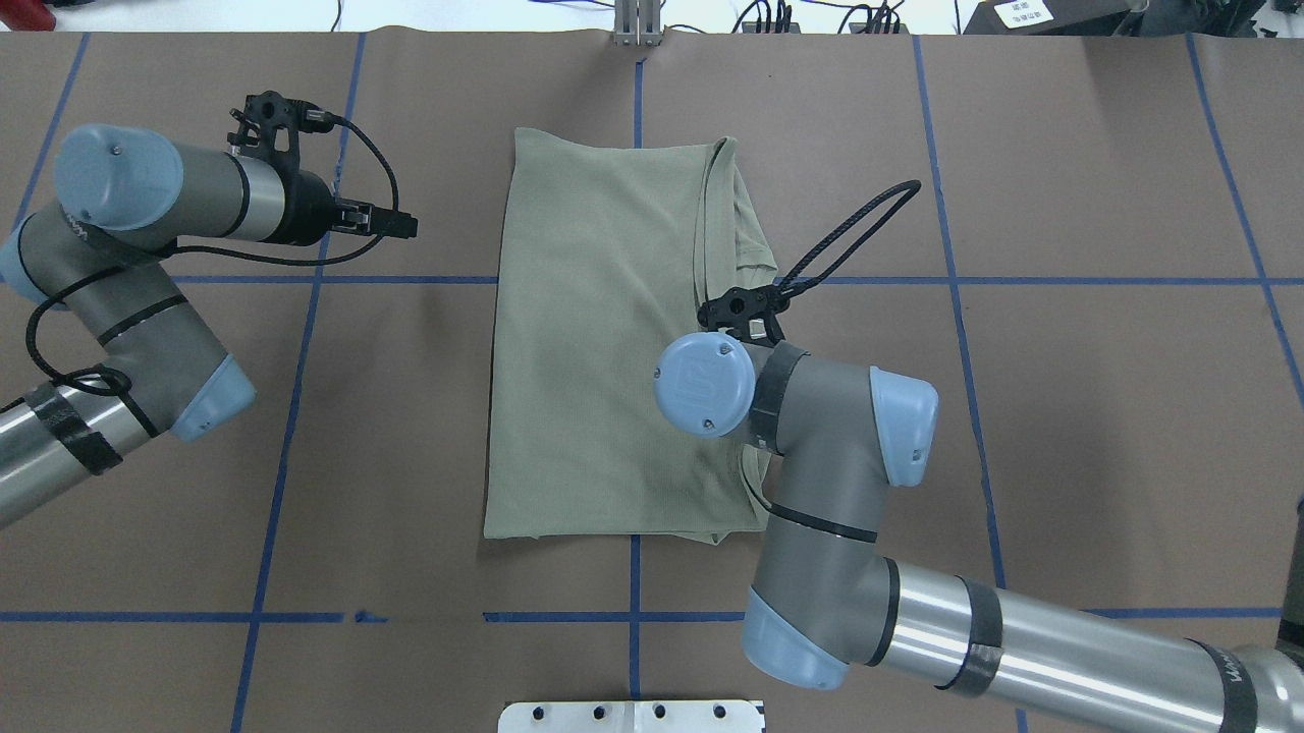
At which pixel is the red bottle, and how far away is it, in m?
(19, 15), 1.118 m
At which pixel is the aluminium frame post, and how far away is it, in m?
(637, 22), 0.991 m
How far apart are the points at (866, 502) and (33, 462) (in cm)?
61.0
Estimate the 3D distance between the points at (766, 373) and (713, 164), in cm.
50.5
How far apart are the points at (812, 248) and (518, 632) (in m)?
0.58
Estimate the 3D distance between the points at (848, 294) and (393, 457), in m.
0.58
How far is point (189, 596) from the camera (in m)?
0.76
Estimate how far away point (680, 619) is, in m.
0.76
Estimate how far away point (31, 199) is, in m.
0.93
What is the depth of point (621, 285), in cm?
87.6
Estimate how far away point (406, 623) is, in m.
0.76
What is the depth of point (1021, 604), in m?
0.48
